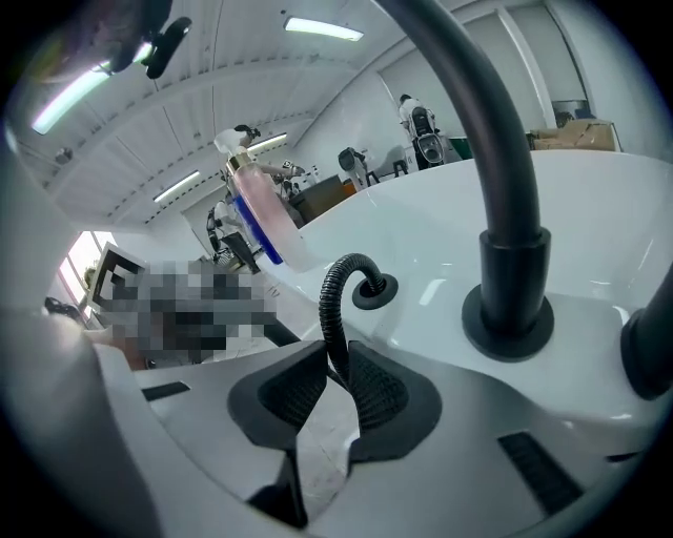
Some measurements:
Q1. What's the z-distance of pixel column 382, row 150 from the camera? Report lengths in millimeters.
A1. 3083 mm

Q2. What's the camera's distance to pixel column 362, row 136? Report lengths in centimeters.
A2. 314.8 cm

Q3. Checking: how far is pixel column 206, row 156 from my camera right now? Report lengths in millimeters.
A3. 2453 mm

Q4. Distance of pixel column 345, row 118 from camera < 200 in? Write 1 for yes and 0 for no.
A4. 1

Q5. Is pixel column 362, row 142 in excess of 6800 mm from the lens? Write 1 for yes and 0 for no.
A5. 0

